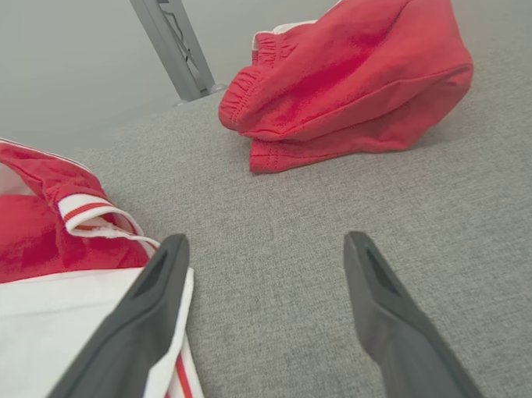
**Question:** need width of the red garment at pixel <353, 79>
Round it. Write numbers in words.
**Answer:** three inches

**Question:** Give an estimate of the overall length of the red garment at pixel <353, 79>. Round it. Write numbers in words.
**Answer:** five inches

**Question:** distance camera the red garment at pixel <353, 79>
Round it. Write numbers in words.
**Answer:** eight inches

